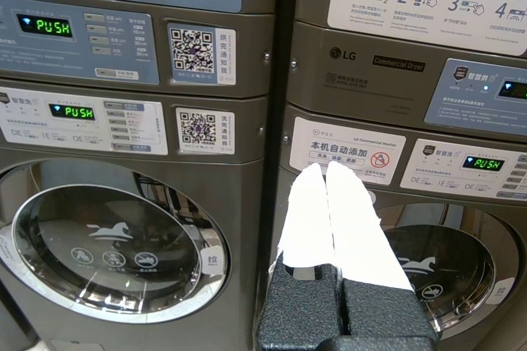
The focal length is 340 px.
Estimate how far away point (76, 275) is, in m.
0.843
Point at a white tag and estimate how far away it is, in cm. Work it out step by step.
Position in the image: (365, 149)
Edge pixels: (292, 142), (398, 161)
Span in pixels = sqrt((398 - 292)**2 + (161 - 142)**2) = 108 px
True span ~ 18.9 cm
Distance = focal length * true span / span in pixels = 340 * 18.9 / 108 = 59.5 cm
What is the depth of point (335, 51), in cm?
49.0
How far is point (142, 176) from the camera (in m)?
0.653
